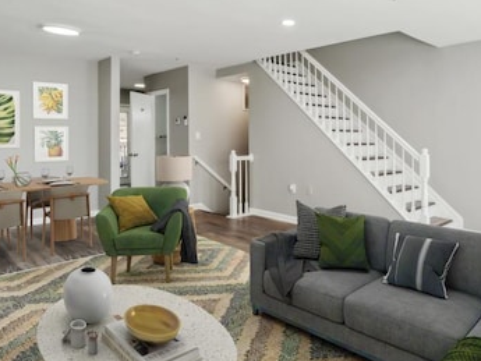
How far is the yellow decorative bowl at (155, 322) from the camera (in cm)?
194.9
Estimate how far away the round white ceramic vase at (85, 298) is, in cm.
214.5
